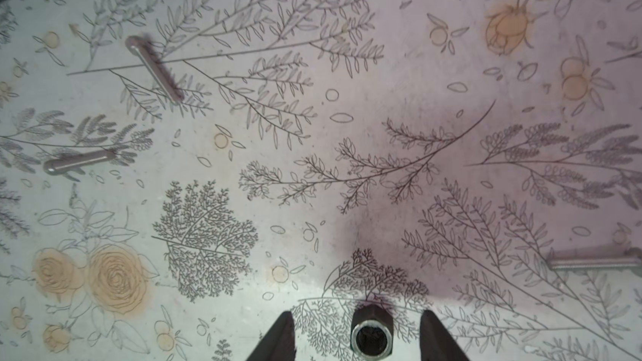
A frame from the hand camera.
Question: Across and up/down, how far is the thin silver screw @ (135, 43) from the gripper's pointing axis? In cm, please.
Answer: Left 11.1 centimetres; up 8.9 centimetres.

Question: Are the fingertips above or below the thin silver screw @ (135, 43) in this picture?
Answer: Below.

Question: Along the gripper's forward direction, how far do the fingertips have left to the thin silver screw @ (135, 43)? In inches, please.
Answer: About 3.0 inches.

